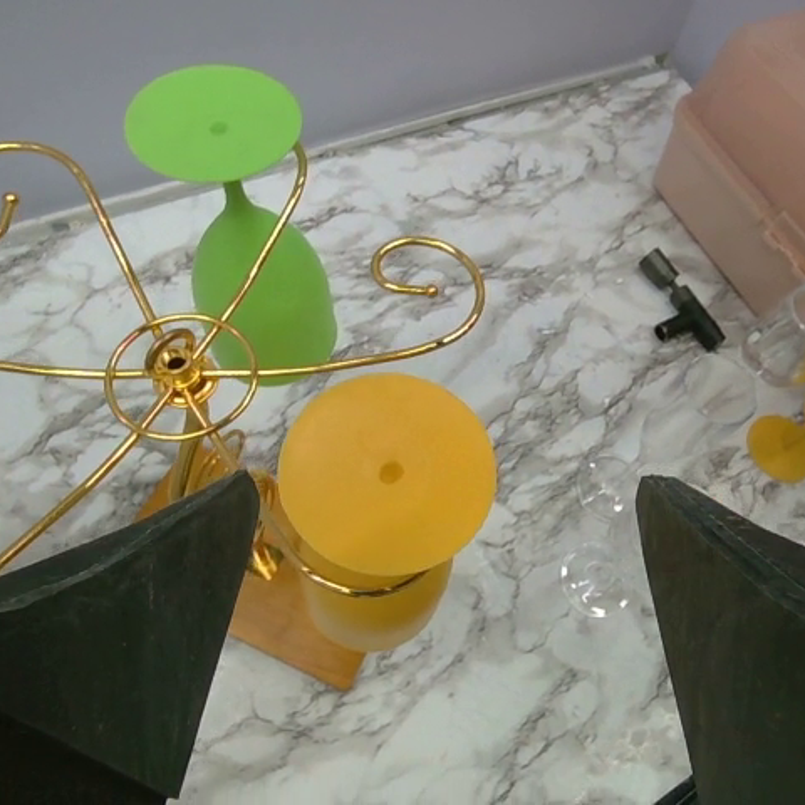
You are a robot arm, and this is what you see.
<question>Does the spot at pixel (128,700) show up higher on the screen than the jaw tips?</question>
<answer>No.</answer>
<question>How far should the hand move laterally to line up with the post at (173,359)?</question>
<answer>Compared with the fingertips, the post at (173,359) sits off to the side by 11.2cm to the left.</answer>
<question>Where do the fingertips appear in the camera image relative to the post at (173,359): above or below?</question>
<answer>In the camera image, the fingertips are below the post at (173,359).</answer>
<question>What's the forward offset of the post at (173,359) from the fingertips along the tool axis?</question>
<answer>To be level with the post at (173,359), the gripper must still advance 9.6cm.</answer>
